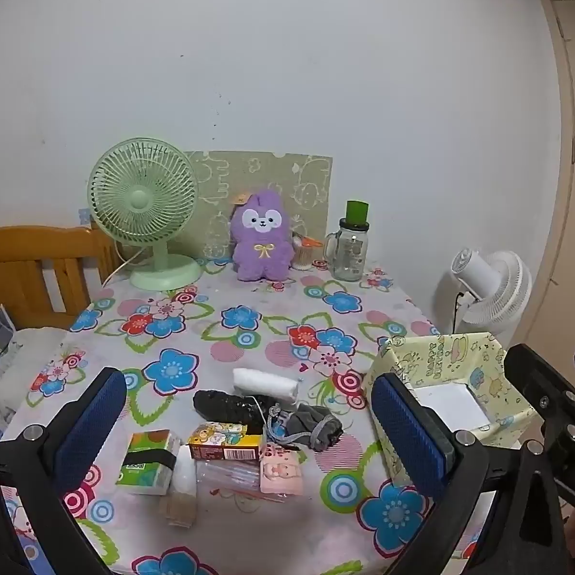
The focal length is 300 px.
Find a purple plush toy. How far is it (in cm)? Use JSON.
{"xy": [263, 252], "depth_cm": 65.4}
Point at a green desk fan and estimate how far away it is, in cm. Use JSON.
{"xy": [143, 189], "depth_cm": 48.7}
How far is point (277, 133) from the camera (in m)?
0.66
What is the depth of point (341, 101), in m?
0.62
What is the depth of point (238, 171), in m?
0.70
